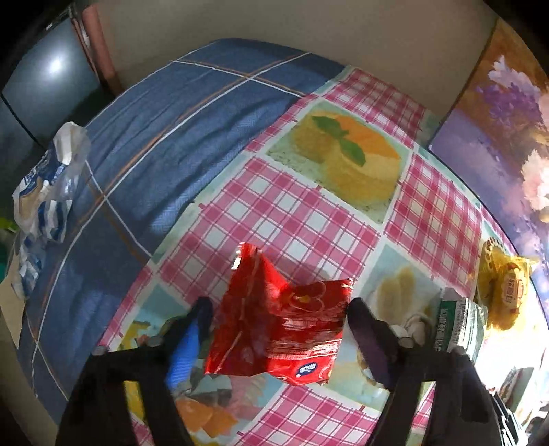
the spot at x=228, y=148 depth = 17 cm
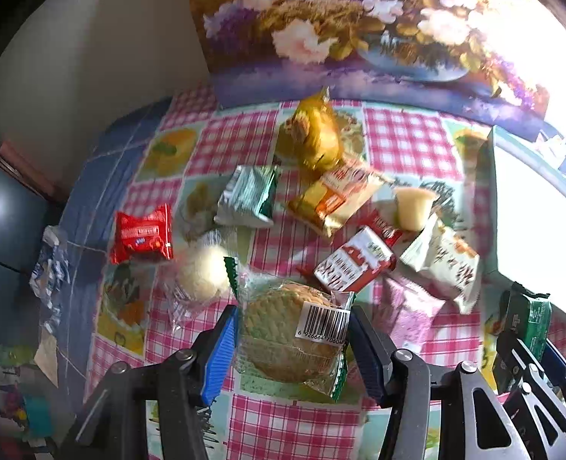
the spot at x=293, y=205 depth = 22 cm
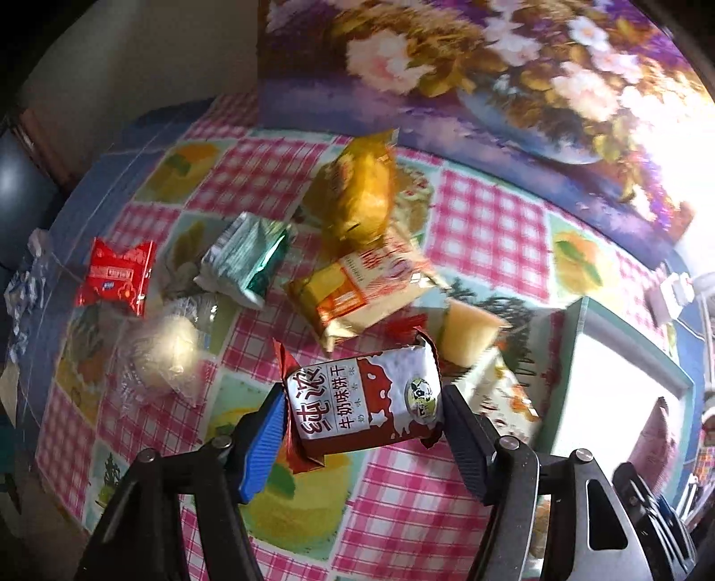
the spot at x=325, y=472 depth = 16 cm
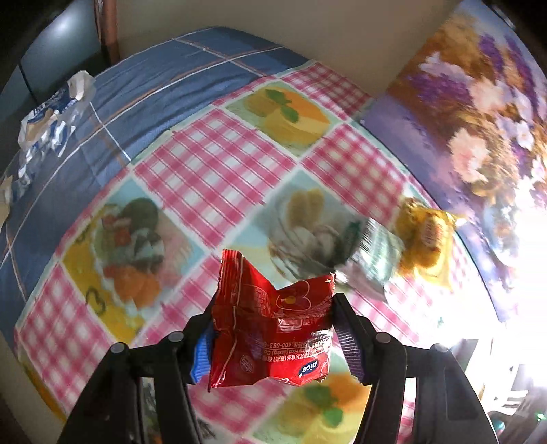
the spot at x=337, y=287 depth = 19 cm
